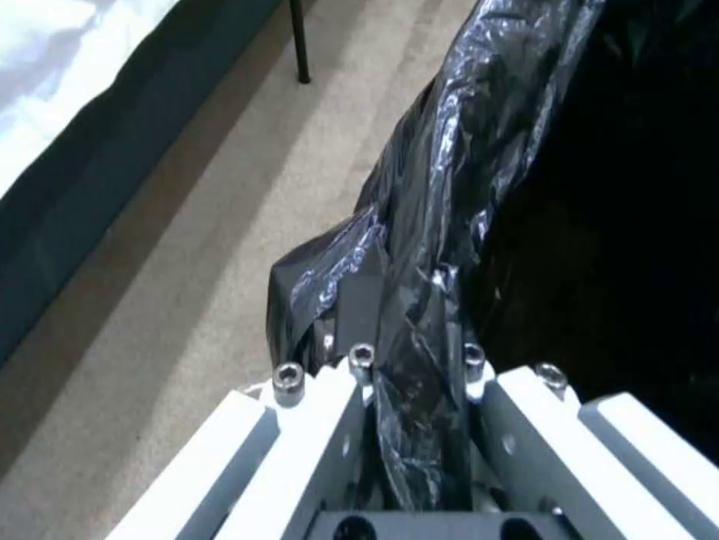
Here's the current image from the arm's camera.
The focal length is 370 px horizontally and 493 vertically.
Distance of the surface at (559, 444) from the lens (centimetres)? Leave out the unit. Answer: 6.7
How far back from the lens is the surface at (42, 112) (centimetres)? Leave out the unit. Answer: 28.8
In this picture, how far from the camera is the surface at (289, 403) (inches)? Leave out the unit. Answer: 3.4
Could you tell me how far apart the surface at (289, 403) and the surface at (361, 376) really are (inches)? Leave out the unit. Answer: 0.8
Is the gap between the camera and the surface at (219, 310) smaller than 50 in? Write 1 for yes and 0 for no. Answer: 1
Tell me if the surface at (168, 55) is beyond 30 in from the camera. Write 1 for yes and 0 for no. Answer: 0
